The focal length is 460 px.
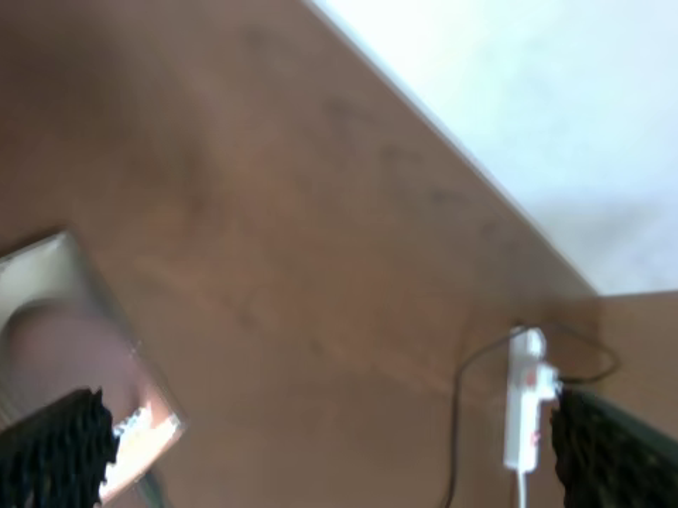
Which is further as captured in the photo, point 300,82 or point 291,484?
point 300,82

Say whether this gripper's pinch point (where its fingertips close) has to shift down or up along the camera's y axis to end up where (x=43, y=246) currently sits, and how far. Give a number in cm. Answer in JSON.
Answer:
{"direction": "up", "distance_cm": 3.9}

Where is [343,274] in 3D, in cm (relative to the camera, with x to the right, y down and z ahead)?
(0.5, 2.1, 47.2)

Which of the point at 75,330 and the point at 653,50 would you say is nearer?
the point at 75,330

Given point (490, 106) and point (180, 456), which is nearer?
point (180, 456)

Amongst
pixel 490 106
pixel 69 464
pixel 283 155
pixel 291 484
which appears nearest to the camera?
pixel 69 464

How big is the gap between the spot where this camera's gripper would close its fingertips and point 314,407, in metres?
0.344

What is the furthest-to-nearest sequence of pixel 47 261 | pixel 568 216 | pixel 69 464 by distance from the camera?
pixel 568 216
pixel 47 261
pixel 69 464

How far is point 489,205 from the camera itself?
0.732 m

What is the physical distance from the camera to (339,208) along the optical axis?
1.571 feet

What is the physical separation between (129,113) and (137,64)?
4.1cm

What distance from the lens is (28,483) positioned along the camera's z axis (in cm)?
7.1

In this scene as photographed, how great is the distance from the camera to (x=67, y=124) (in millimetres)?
299

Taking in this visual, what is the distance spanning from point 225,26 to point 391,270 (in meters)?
0.301

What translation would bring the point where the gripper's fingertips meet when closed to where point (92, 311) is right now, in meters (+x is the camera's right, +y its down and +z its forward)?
(-0.154, 0.002, 0.192)

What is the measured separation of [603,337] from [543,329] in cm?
33.3

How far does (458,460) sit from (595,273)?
2.023ft

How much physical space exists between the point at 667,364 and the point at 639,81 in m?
0.688

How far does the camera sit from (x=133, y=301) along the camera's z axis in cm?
31.6

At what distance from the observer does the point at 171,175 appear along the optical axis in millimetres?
348

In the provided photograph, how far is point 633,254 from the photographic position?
88.9 cm

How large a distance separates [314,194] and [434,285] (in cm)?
22.2

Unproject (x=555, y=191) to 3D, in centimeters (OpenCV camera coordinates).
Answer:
(34.7, -10.1, 74.0)

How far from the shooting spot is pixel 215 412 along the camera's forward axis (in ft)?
1.147

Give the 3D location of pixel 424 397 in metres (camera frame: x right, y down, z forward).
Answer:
(0.101, 0.170, 0.544)

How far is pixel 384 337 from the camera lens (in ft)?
1.660

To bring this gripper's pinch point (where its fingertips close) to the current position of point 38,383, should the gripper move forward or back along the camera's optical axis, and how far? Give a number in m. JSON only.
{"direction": "forward", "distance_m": 0.168}
